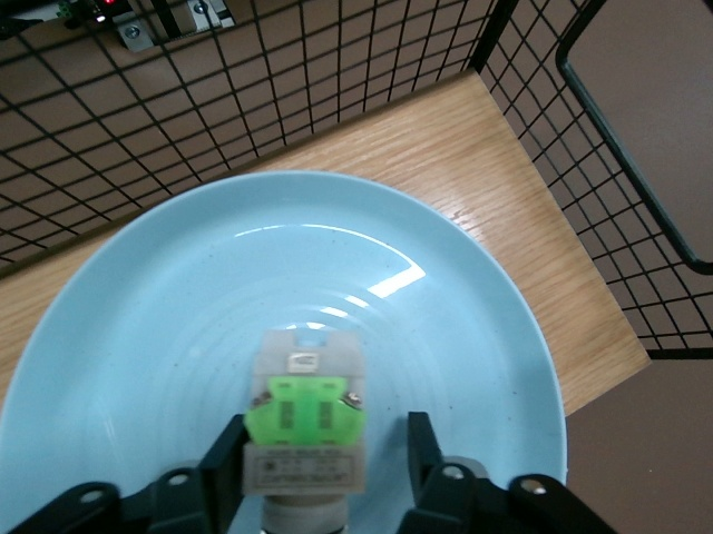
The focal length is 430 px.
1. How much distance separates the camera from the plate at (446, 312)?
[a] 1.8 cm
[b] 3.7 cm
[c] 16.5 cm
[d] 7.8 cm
[c]
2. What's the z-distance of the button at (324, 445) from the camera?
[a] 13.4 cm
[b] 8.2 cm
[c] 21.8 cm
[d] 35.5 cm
[a]
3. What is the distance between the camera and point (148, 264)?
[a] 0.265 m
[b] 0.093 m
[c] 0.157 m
[c]
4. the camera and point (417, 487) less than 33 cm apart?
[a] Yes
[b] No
[a]
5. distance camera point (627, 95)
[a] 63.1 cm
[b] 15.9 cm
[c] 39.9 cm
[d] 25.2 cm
[c]
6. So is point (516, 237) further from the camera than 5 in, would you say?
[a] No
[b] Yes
[b]
